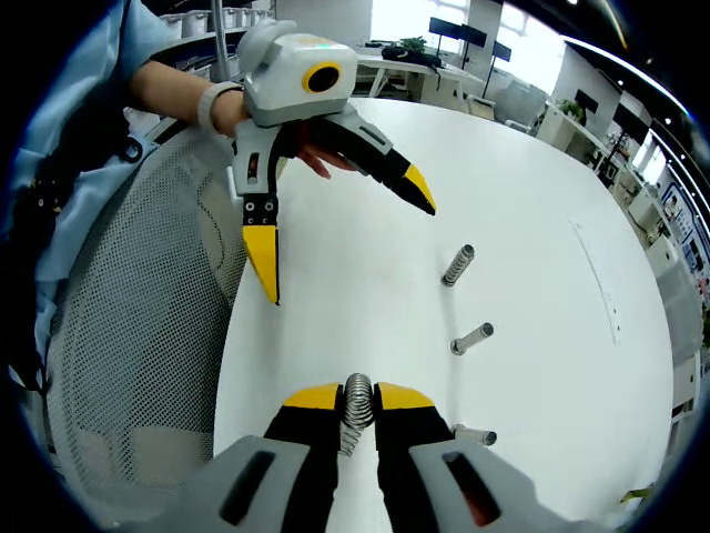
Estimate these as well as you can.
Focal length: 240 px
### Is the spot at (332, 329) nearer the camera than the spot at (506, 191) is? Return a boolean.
true

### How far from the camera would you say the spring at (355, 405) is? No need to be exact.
9cm

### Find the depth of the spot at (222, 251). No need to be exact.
27cm

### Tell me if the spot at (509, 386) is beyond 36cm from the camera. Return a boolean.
false

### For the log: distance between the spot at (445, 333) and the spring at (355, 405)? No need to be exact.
15cm

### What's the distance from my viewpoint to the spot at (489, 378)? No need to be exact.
19cm

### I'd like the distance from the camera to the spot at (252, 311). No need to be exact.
22cm

